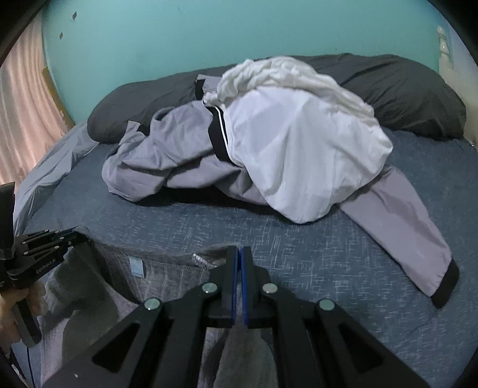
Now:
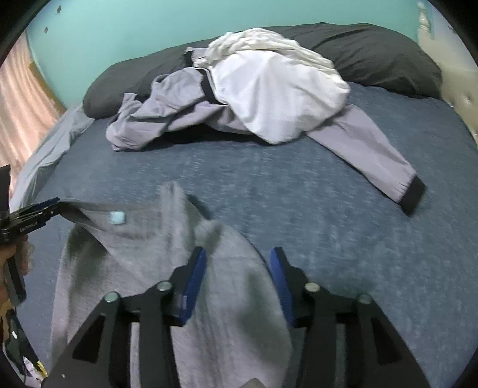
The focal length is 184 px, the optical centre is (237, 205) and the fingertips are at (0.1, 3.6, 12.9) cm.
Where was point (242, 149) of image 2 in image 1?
[258, 228]
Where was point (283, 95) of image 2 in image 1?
[319, 158]
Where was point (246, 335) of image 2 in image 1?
out of view
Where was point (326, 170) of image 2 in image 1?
[359, 262]
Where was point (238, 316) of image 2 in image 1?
out of view
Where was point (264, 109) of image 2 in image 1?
[292, 179]
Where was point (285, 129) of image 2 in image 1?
[316, 207]
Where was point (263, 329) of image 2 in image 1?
out of view
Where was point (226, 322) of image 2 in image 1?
out of view
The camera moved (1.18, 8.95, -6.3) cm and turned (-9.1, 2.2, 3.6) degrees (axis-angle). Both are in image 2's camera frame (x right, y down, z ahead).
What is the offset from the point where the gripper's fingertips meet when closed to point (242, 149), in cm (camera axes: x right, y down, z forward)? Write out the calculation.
Match in image 1: (258, 228)
Lens distortion: small
Corrected for the turn = (258, 228) rotated by (9.1, -2.2, -3.6) degrees = (251, 198)
Disparity in y = 198 − 149 = 49 px
Pixels from centre = 198 − 205 = -7 px
Depth = (focal length × move down − pixels from centre × move ahead) ÷ disparity = (184 × 8.95 − (-7) × (-6.3)) ÷ 49 = (1646.8 − 44.1) ÷ 49 = 1602.7 ÷ 49 = 32.7 cm
Right of the camera ≈ 0.8 cm
Down from the camera ≈ -10.1 cm
Offset = (right, down, depth) − fingertips = (0.8, -10.1, 32.7) − (0.1, 3.6, 12.9) = (0.7, -13.7, 19.8) cm
Would closing now pinch that exact spot? no
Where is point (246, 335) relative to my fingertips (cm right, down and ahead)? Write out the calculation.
Match in image 1: out of view, so can't triangulate
Depth by eye ≈ 14.6 cm
Right of the camera ≈ 0.8 cm
Down from the camera ≈ 12.7 cm
Offset = (right, down, depth) − fingertips = (0.8, 12.7, 14.6) − (0.1, 3.6, 12.9) = (0.7, 9.1, 1.7) cm
Would closing now pinch that exact spot? no
